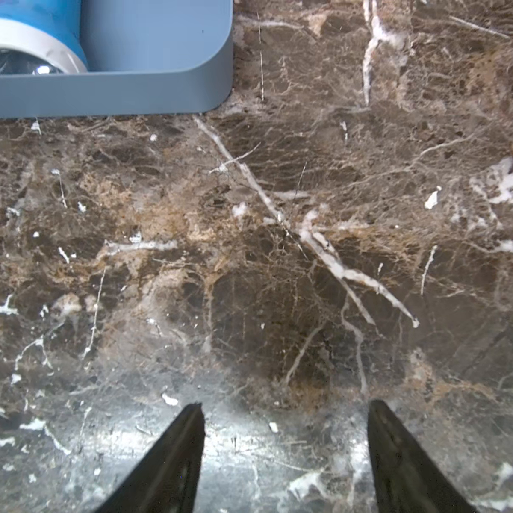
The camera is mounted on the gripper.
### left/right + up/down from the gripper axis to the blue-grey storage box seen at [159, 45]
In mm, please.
81 millimetres to the left / 117 millimetres up

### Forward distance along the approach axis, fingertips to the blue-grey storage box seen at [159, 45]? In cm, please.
approximately 15.4 centimetres

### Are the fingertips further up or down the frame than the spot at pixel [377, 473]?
up

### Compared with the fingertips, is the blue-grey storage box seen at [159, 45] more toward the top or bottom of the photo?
top

